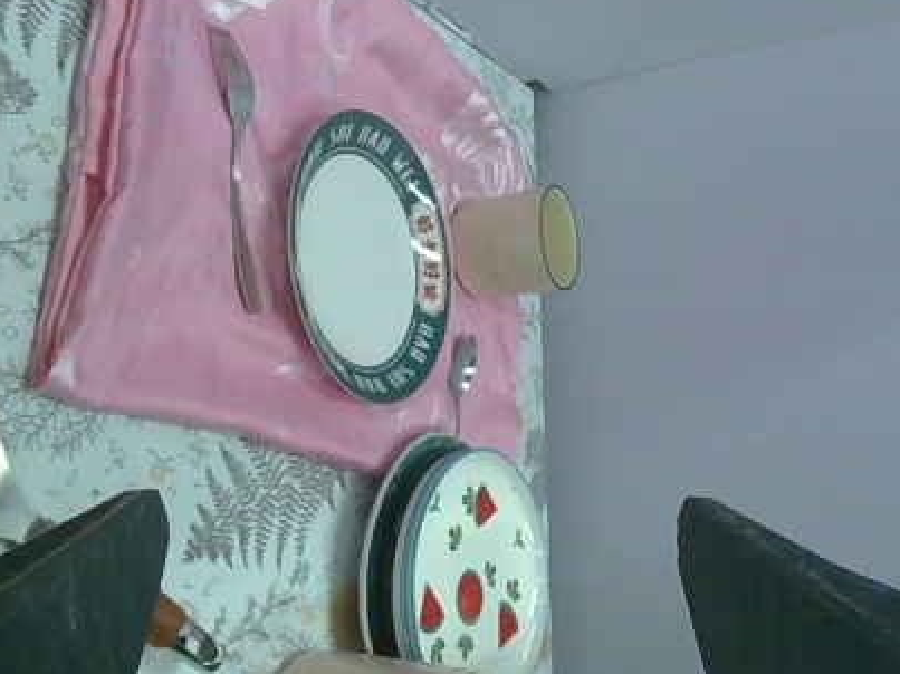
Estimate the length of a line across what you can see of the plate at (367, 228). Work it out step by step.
Physical size ~ 19.8 cm
Edges: (352, 112), (386, 403)
Size in pixels = sqrt((386 - 352)**2 + (403 - 112)**2) = 293 px
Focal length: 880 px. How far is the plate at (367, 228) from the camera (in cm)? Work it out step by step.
Depth = focal length * physical size / size in pixels = 880 * 19.8 / 293 = 59.5 cm
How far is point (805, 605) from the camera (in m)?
0.099
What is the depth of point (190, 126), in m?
0.472
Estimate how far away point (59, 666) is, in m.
0.108
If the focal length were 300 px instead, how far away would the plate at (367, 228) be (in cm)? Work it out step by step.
Depth = focal length * physical size / size in pixels = 300 * 19.8 / 293 = 20.3 cm
